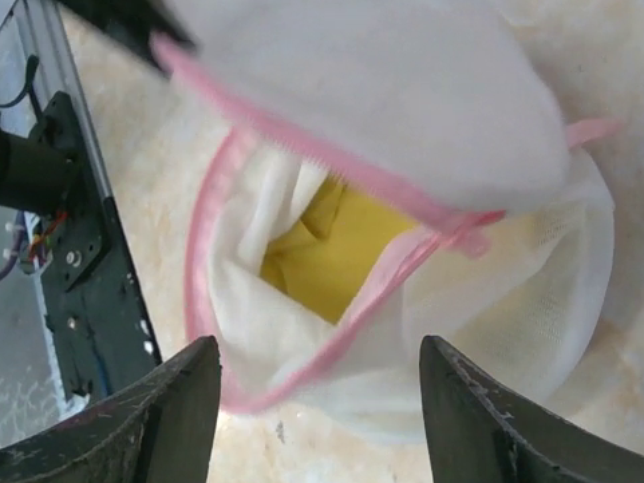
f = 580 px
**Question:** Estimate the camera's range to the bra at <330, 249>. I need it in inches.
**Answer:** 11.1 in

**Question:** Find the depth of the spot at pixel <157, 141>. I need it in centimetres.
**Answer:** 46.2 cm

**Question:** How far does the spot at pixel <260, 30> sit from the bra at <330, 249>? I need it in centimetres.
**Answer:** 13.7 cm

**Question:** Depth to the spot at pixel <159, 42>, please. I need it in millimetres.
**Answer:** 147 mm

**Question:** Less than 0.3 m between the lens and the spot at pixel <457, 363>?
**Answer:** yes

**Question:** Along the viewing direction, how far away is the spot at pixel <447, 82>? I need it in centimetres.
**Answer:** 16.5 cm

